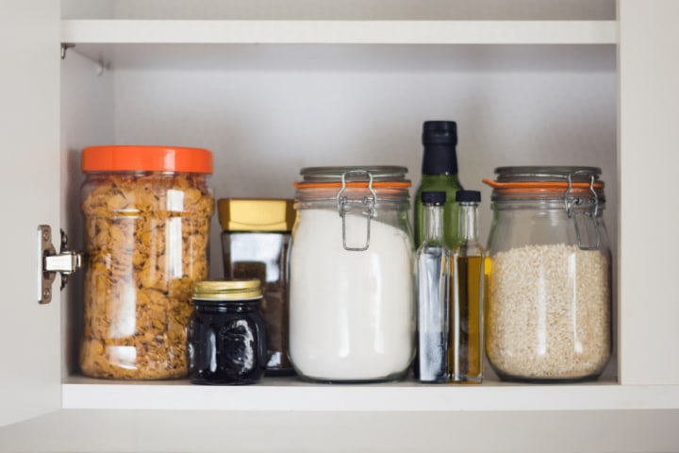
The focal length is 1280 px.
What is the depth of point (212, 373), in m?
1.033
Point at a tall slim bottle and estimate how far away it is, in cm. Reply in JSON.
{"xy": [467, 296], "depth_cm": 104.9}
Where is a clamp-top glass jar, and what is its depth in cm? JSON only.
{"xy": [549, 275], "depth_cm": 103.6}
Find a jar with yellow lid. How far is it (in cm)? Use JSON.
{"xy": [261, 262], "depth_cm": 110.2}
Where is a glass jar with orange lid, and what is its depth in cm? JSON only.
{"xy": [142, 257], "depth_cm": 104.8}
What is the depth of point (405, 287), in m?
1.052
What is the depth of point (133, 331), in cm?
104.6
